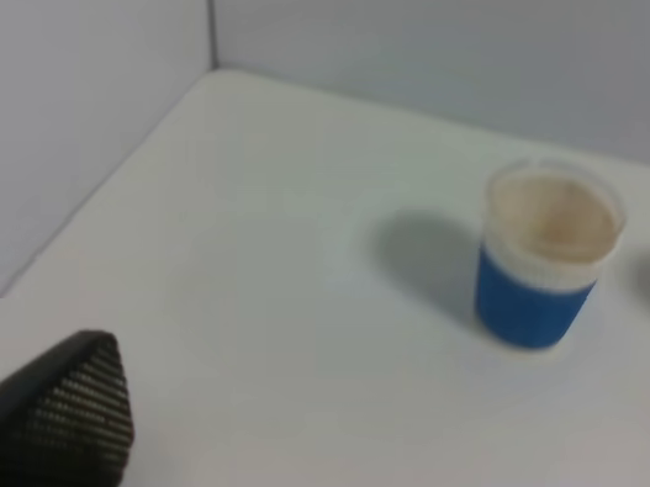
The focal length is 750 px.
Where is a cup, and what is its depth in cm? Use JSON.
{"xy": [555, 218], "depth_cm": 39.3}
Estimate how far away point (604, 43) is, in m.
0.54
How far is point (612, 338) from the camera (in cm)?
43.1
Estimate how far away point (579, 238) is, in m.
0.38
